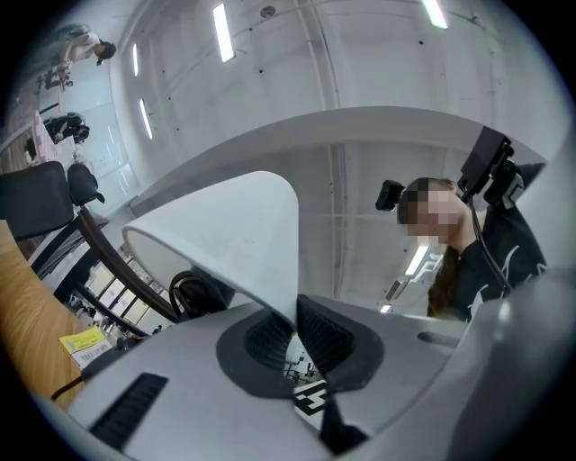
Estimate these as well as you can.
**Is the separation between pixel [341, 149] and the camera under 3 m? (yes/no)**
yes

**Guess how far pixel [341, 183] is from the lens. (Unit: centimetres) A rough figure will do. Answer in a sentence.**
The range from the camera to pixel [341, 183] is 213 cm.

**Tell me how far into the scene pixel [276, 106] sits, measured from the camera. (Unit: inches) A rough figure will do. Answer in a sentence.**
The estimated depth of pixel [276, 106] from the camera is 74 in.

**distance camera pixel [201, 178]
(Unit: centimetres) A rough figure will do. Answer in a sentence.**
The estimated depth of pixel [201, 178] from the camera is 337 cm.

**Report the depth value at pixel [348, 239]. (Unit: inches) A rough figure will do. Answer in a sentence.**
The distance from the camera to pixel [348, 239] is 110 in.

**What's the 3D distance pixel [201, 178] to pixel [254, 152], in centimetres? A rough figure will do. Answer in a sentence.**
The distance separating pixel [201, 178] and pixel [254, 152] is roughly 325 cm.

